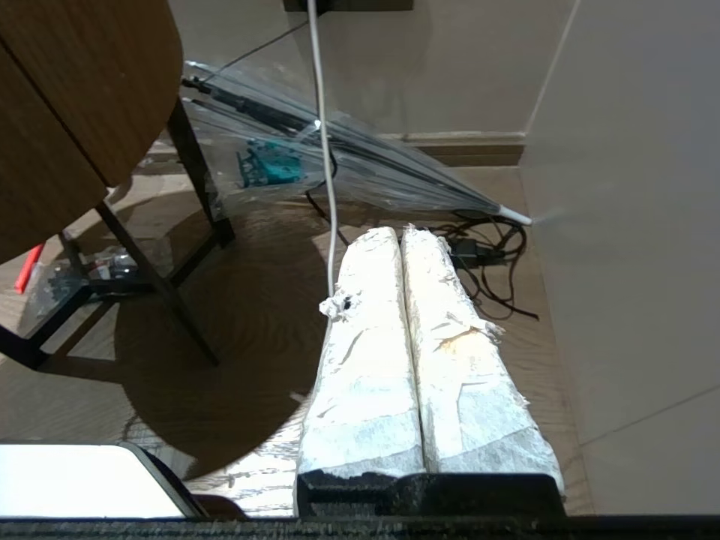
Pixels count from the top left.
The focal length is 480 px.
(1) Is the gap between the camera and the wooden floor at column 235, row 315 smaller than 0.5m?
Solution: no
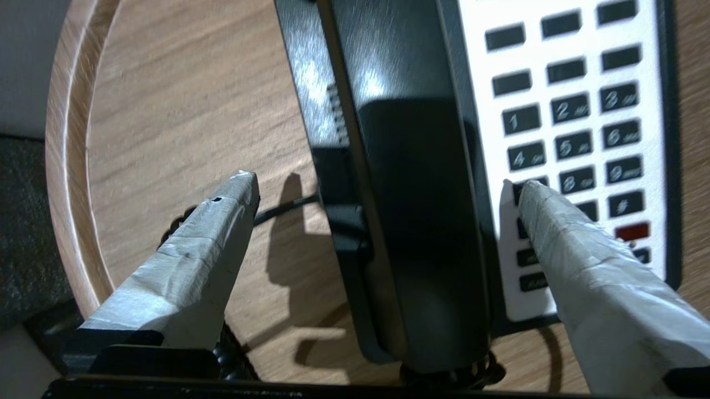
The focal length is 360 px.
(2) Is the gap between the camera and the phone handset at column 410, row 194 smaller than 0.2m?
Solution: yes
